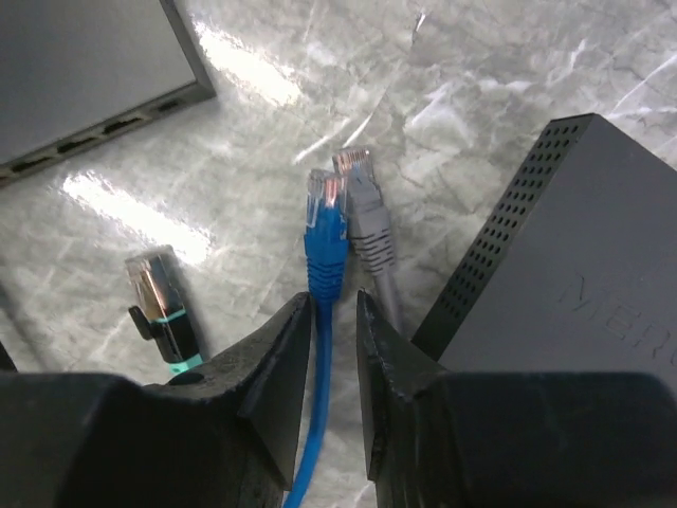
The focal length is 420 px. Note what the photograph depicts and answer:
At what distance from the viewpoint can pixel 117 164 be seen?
0.14 m

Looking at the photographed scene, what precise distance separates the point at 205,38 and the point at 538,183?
11.7 centimetres

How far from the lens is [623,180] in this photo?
0.13m

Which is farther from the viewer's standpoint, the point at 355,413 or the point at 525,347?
the point at 355,413

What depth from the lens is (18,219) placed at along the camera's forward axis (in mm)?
138

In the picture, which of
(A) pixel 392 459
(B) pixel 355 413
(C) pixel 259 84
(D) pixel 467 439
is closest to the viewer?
(D) pixel 467 439

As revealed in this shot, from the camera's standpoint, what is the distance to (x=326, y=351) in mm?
155

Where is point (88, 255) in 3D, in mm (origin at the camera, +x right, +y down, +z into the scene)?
(-89, 1, 143)

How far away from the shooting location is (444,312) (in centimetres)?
14.9

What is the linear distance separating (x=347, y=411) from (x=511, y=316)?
7.4cm

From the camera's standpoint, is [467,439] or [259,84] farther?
[259,84]

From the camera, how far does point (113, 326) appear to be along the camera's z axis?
0.489ft

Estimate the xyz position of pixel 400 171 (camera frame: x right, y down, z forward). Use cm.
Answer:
(1.9, -2.8, 14.8)

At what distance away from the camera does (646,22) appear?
0.15 m

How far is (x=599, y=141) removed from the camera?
12.7 cm

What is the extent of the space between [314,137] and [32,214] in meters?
0.10

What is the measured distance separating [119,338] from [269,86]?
104 mm

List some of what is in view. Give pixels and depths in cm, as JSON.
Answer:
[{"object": "grey plug", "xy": [365, 217], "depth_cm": 13.9}, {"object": "blue plug", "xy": [323, 227], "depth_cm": 13.2}]
